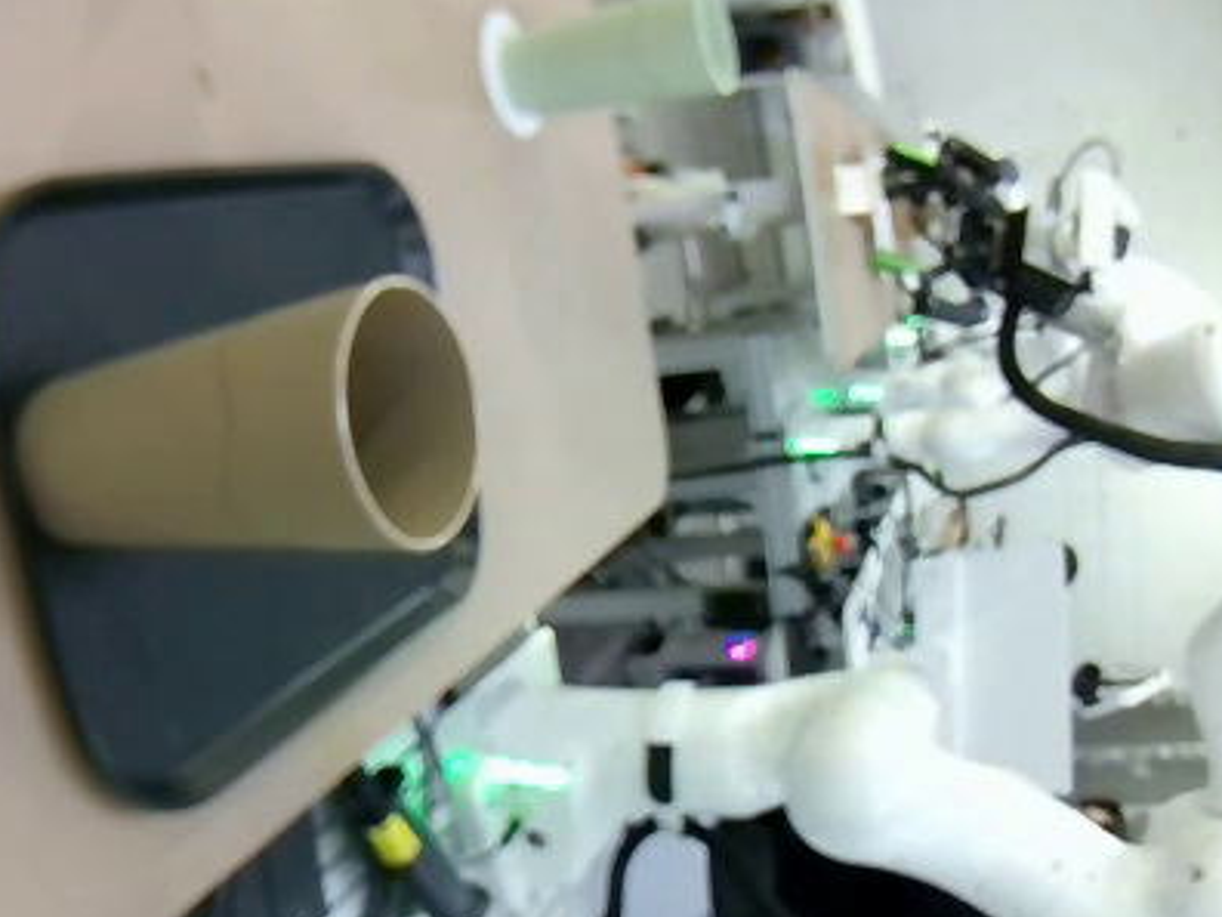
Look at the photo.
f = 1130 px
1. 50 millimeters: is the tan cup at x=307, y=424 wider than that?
yes
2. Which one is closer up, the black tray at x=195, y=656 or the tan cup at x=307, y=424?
the tan cup
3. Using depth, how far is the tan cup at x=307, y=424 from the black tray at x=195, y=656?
198 millimeters
